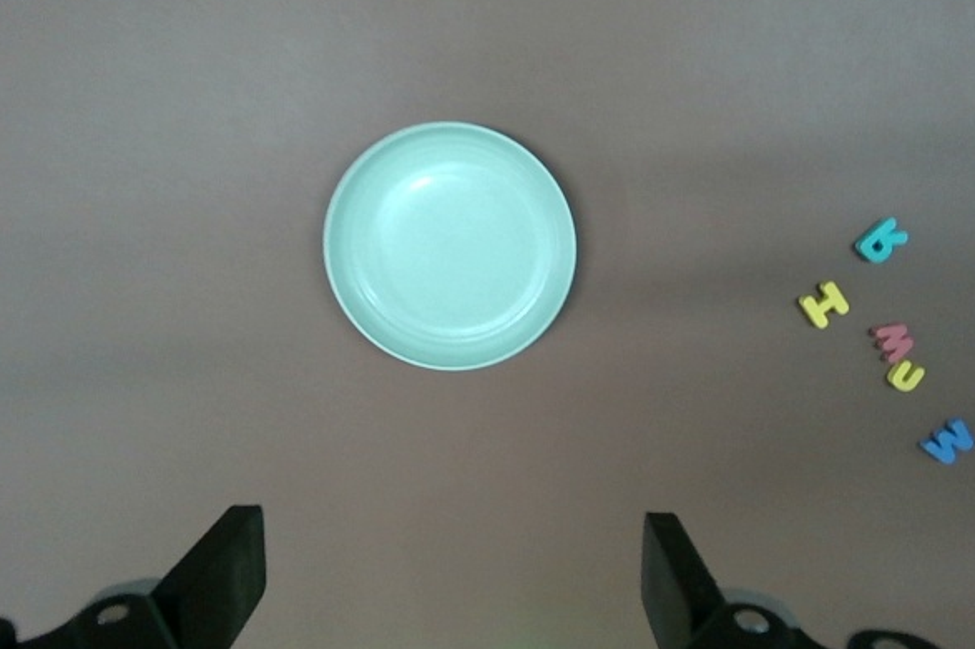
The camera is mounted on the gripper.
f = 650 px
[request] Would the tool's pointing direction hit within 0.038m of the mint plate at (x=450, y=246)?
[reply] Nope
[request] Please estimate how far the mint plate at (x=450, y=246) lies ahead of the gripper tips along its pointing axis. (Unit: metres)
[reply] 0.375
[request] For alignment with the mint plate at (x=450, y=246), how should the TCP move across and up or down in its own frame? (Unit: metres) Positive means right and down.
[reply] [-0.027, -0.074]
